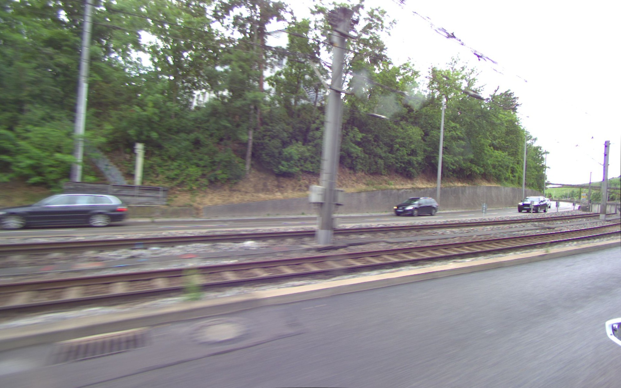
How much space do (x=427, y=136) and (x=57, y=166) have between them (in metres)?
33.2

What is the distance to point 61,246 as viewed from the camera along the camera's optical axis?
745cm

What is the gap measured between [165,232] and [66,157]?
896 centimetres

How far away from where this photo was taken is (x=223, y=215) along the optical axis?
60.4 ft

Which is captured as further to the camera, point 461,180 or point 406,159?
point 461,180

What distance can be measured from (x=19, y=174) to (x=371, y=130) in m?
24.8

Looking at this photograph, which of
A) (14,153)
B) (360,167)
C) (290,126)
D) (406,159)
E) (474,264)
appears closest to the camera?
(474,264)

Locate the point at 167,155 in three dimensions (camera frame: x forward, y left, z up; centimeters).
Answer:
(2013, 920, 250)

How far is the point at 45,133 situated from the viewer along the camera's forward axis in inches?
621

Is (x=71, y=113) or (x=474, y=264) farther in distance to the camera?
(x=71, y=113)

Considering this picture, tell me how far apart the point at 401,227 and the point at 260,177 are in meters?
12.3

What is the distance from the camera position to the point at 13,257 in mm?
6557

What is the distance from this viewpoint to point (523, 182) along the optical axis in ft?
222

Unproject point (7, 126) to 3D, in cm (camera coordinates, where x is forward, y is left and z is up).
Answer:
(1598, 1532, 338)

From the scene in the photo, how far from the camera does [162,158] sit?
19945 millimetres

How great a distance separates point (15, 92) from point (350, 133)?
2142 centimetres

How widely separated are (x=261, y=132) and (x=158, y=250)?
16.2 meters

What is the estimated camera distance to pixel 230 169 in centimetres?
2101

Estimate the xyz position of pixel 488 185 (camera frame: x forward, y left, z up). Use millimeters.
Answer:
(43531, -24006, 1391)

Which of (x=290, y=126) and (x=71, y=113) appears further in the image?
(x=290, y=126)

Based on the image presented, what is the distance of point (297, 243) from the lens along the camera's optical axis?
9.21 metres

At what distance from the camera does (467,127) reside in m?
46.2

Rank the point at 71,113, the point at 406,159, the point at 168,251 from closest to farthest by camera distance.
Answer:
the point at 168,251, the point at 71,113, the point at 406,159
